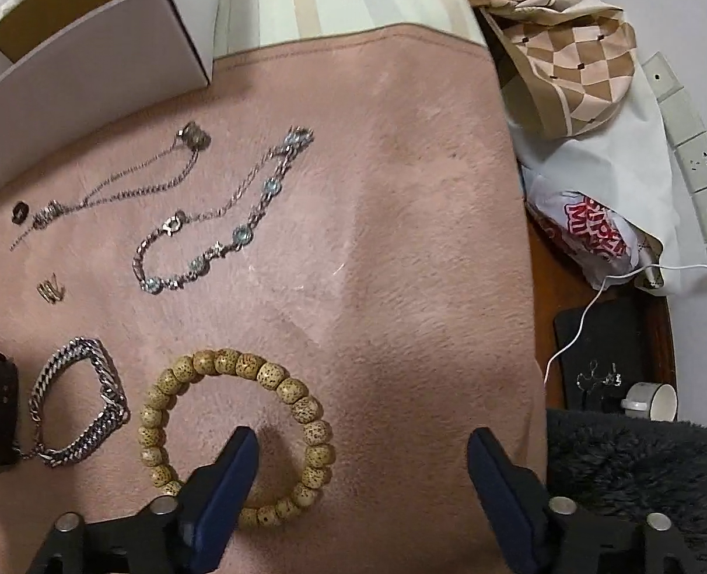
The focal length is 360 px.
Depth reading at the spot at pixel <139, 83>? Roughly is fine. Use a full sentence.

Relative to the camera, the spot at pixel <139, 83> sits at a depth of 5 inches.

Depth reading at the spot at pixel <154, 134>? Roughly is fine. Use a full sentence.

Relative to the camera, the spot at pixel <154, 134> sits at a depth of 6 inches.

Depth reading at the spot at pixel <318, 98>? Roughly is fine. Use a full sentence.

Relative to the camera, the spot at pixel <318, 98> sits at a depth of 6 inches.

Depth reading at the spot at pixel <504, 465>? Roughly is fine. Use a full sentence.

Relative to the camera, the spot at pixel <504, 465> sits at a depth of 3 inches.

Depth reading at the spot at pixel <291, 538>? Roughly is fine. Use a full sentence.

Relative to the camera, the spot at pixel <291, 538> sits at a depth of 5 inches.

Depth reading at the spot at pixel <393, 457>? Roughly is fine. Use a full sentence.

Relative to the camera, the spot at pixel <393, 457> sits at a depth of 5 inches.

